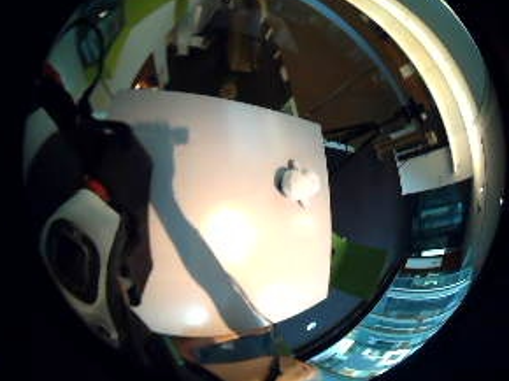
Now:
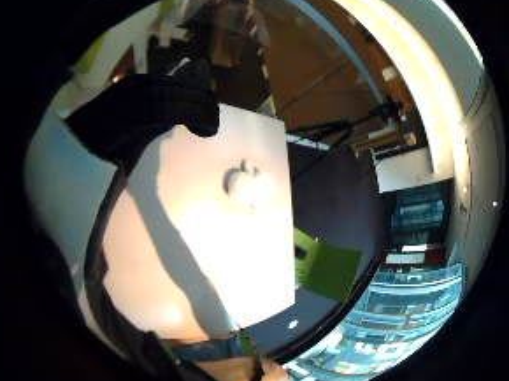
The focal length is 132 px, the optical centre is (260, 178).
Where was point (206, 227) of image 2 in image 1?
[261, 220]
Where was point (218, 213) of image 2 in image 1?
[271, 207]
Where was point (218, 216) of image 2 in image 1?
[271, 210]
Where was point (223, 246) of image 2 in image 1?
[275, 238]
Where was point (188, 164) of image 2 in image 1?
[245, 163]
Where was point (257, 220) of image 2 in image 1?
[302, 214]
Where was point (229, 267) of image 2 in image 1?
[278, 258]
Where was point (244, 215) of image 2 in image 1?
[292, 209]
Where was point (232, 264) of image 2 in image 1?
[281, 254]
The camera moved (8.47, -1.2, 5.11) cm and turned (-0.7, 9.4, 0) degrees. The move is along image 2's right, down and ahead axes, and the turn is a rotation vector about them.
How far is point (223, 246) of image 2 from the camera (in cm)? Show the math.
Same point in image 1: (275, 238)
Lens distortion: too large to triangulate
Depth ≈ 33.7 cm
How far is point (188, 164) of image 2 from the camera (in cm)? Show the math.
Same point in image 1: (245, 163)
Lens distortion: too large to triangulate
Depth ≈ 32.9 cm
